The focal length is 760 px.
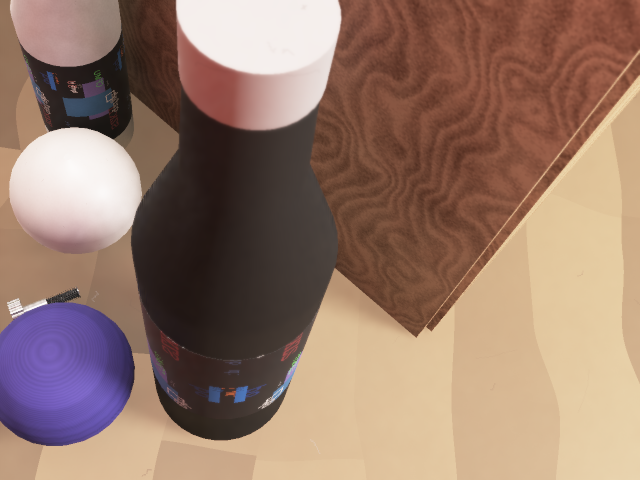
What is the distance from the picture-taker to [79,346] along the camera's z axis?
283mm

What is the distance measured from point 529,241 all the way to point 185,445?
0.203 m

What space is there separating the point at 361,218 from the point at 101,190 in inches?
4.35

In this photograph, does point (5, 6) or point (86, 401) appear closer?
point (86, 401)

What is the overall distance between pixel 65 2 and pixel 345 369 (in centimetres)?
19.7

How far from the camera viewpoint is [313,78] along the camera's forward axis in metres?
0.139

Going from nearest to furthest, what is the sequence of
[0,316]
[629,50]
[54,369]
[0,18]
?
[629,50] → [54,369] → [0,316] → [0,18]

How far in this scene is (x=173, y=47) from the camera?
337mm

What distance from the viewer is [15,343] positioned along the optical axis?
11.09 inches

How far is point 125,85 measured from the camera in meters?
0.353

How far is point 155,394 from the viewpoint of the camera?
0.334 m

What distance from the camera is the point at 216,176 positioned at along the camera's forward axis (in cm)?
16.4

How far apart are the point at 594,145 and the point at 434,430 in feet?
0.644

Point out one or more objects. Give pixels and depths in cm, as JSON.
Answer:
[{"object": "bottle", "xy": [238, 214], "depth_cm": 17.5}]

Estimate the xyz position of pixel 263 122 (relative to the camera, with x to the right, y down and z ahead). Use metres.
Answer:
(-0.011, -0.022, 0.144)

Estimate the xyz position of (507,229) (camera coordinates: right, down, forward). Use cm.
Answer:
(6.8, -0.4, 27.3)

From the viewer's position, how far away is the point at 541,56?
0.201 meters

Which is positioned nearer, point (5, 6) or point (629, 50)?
point (629, 50)
